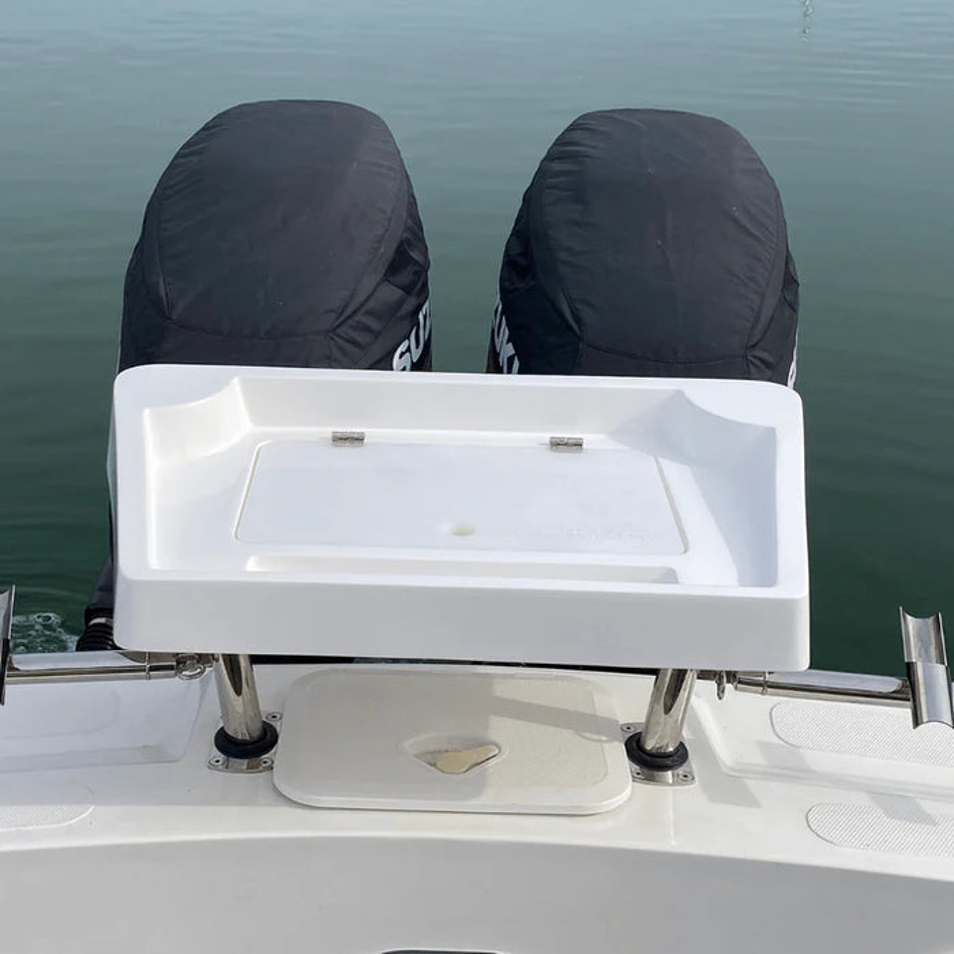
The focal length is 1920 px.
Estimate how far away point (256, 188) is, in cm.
333.3
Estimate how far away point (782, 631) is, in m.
2.290
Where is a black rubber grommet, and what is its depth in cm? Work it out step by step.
Position in the image: (654, 758)
Edge pixels: (626, 750), (687, 761)
Span in pixels = √((687 − 626)² + (761 − 750)²) = 62 px
Actual span ≈ 8.7 cm
Distance from the camera = focal length × actual span / span in pixels = 1920 × 8.7 / 62 = 269.4 cm
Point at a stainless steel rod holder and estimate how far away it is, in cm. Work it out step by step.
Position in the image: (927, 669)
Edge pixels: (919, 616), (934, 721)
Span in pixels = √((934 − 919)² + (721 − 616)²) = 106 px
Actual span ≈ 14.1 cm
Distance from the camera = focal length × actual span / span in pixels = 1920 × 14.1 / 106 = 255.4 cm
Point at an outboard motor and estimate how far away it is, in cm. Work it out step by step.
Position in the image: (277, 256)
Edge pixels: (77, 645), (379, 117)
Span in pixels = √((379 − 77)² + (645 − 117)²) = 608 px
Actual span ≈ 104.2 cm
Distance from the camera = focal length × actual span / span in pixels = 1920 × 104.2 / 608 = 329.1 cm
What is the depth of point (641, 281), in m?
3.195
